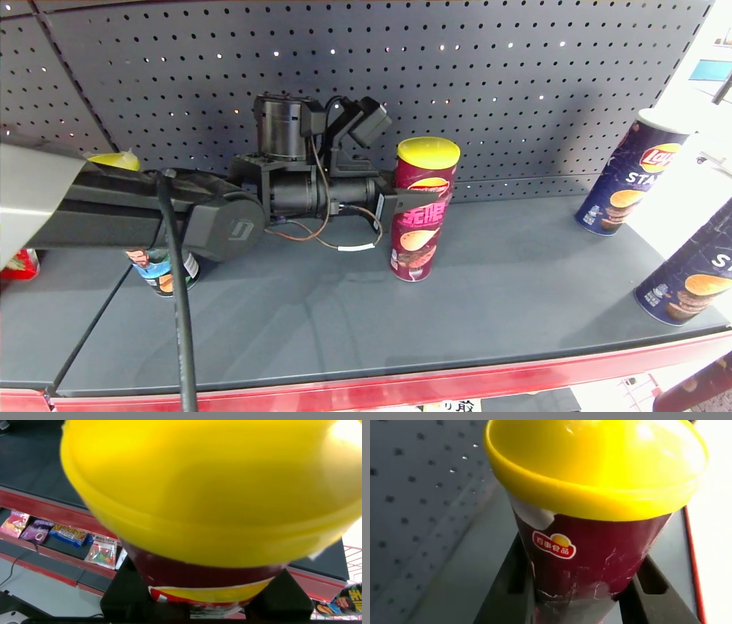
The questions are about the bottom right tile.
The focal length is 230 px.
<question>Is it more than 5 inches from the camera to point <552, 578>? (yes/no)</question>
<answer>no</answer>
<question>which one closer to camera, point <521, 491> or point <371, 593>?</question>
<answer>point <521, 491></answer>
<question>At what distance from the camera does point <498, 534> appear?</question>
<answer>about 11.9 inches</answer>
<question>Quick one: depth of point <437, 464>?</question>
<answer>about 9.0 inches</answer>
<question>Point <498, 534> from point <411, 562>, distance?</question>
<answer>about 4.2 inches</answer>
<question>which is nearer, point <411, 562> or point <377, 424></question>
<answer>point <377, 424></answer>
